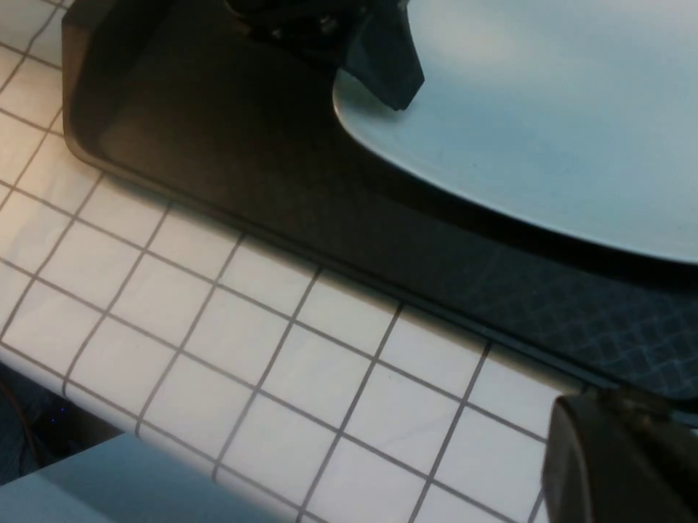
The distance from the checked cloth seen at x=166, y=290 to pixel x=265, y=237 is 6.3 cm.
The depth of the checked cloth seen at x=166, y=290 is 36.6 cm.
The distance between the lens and pixel x=265, y=237 is 36.0 cm.
The camera sees pixel x=50, y=219 at a depth of 38.9 cm.
Depth comparison of pixel x=18, y=129 and pixel x=267, y=431: the farther is pixel x=18, y=129.
The z-distance from the camera to pixel x=27, y=342 is 36.8 cm.
As the crow flies, pixel x=389, y=152 to pixel x=27, y=342 is 22.5 cm.
